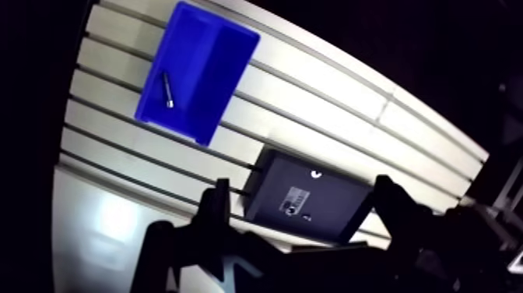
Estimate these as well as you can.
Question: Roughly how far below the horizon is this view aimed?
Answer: about 66°

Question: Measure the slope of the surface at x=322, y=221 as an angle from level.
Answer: about 0°

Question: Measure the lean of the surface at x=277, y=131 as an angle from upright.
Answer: about 90°

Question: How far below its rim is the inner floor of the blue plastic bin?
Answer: about 72 mm

